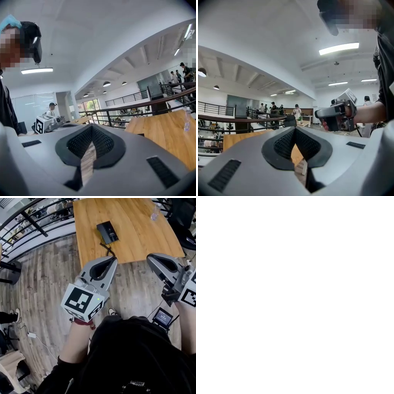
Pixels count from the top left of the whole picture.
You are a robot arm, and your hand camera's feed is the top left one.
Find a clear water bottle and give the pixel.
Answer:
[187,119]

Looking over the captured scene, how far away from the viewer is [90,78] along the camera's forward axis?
188.4cm

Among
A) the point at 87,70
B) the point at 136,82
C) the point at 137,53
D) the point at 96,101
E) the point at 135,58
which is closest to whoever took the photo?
the point at 87,70

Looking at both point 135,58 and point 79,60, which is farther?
point 135,58

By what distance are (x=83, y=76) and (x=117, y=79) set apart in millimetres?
5224

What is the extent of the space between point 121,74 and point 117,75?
0.537 meters

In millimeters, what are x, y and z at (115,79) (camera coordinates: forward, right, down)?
(6152, 1951, -2089)

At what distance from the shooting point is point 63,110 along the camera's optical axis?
141.23 inches

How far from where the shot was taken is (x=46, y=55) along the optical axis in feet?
4.825

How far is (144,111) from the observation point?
5007 mm

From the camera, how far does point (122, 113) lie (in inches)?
263.66

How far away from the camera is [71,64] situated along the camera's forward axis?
8.461 feet

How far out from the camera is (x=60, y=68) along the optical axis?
99.90 inches

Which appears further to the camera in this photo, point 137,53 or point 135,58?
point 135,58

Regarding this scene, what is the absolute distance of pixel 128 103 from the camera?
6.065m

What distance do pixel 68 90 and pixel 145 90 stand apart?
660.3 centimetres

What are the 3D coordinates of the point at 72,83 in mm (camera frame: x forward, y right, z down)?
(3034, -1461, -839)

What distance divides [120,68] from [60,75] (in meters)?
4.586
